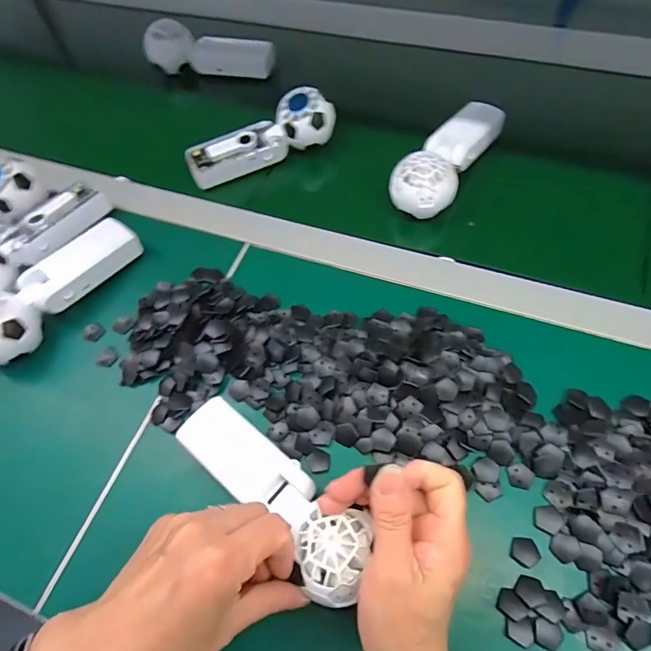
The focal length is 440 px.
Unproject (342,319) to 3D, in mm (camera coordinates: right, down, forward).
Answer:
(16, -6, 407)

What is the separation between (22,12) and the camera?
129.6cm

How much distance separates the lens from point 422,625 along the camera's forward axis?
0.227 metres

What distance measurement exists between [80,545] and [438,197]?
42.5 centimetres

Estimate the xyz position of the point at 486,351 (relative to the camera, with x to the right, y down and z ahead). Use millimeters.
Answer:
(136, 22, 371)

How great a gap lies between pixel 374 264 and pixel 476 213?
162 millimetres

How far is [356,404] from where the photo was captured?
352 millimetres

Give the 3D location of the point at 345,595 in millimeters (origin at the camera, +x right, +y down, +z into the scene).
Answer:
(12, 162, 263)

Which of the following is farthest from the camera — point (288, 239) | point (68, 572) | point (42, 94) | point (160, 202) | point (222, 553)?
point (42, 94)

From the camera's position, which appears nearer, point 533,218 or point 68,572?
point 68,572

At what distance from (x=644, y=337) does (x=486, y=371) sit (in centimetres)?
25.8

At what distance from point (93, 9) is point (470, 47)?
1307 millimetres

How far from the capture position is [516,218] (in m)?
0.467

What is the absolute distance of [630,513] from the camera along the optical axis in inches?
11.85

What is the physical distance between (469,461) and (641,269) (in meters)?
0.255

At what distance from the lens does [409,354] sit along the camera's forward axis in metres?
0.365

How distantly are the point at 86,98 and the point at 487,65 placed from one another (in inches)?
60.38

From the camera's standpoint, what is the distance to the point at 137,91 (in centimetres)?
165.5

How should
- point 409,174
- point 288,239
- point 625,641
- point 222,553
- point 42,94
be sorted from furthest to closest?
1. point 42,94
2. point 288,239
3. point 409,174
4. point 625,641
5. point 222,553

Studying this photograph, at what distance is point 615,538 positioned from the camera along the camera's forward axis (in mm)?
296

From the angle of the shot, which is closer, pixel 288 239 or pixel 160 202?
pixel 160 202

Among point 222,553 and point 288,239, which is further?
point 288,239

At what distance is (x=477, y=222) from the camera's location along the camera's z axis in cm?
48.1
